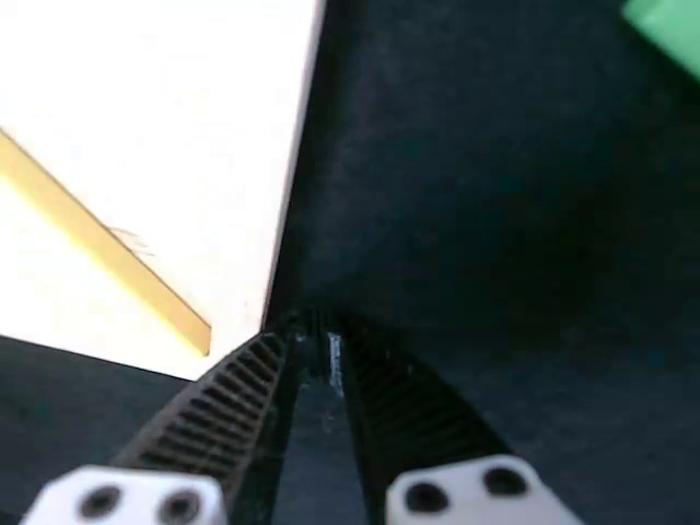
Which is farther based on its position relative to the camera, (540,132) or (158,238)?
(158,238)

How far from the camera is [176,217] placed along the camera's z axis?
0.374 ft

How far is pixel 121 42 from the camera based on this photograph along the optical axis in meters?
0.089

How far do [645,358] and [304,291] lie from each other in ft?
0.269

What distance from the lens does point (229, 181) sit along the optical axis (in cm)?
10.5

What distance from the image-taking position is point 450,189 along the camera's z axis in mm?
96

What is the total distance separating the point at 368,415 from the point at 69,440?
0.475 ft

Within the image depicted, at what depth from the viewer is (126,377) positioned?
0.155 meters

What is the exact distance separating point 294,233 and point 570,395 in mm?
84

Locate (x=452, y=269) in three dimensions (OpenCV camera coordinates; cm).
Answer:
(2.4, 0.3, 10.9)

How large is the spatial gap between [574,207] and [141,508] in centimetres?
8.9

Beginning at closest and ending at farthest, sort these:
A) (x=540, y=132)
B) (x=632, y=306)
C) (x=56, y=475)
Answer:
(x=540, y=132) → (x=632, y=306) → (x=56, y=475)

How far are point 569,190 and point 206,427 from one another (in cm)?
8.0

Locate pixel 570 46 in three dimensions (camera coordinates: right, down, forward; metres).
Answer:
(0.035, -0.033, 0.078)

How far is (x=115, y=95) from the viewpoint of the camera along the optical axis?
0.095 metres

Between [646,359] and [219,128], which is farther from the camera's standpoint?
[646,359]

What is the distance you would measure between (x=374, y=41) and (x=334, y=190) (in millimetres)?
30

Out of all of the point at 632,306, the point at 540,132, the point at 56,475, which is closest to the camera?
the point at 540,132

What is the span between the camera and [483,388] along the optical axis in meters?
0.132

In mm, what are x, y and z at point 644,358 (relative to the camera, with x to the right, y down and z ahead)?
(71, 24, 118)

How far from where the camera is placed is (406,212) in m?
0.101

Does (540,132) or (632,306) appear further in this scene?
(632,306)

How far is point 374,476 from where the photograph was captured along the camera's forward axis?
0.081m
